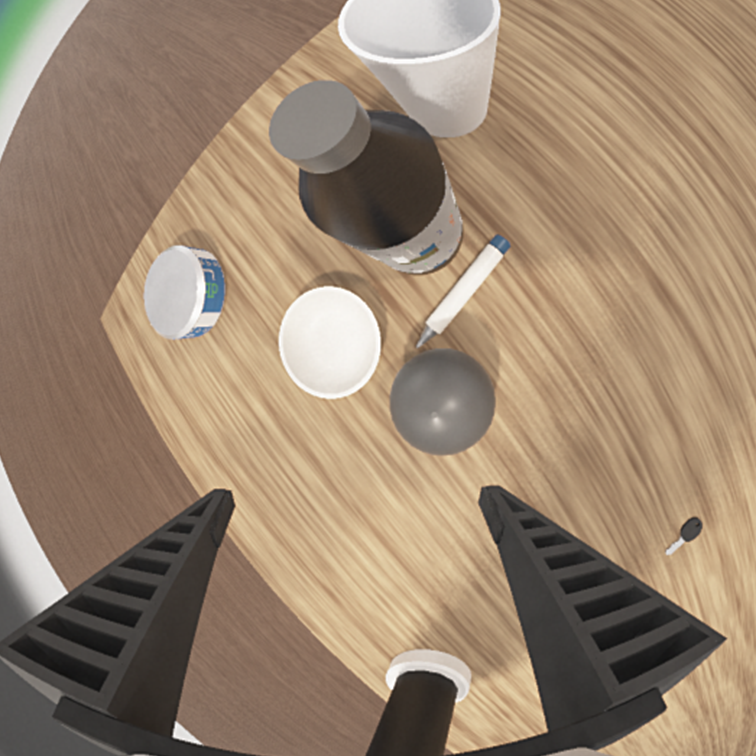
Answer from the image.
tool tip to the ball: 3.8 in
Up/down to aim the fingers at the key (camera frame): Down
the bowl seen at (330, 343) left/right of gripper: Left
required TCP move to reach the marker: Right: 2.8 in; up: 1.8 in; forward: 5.7 in
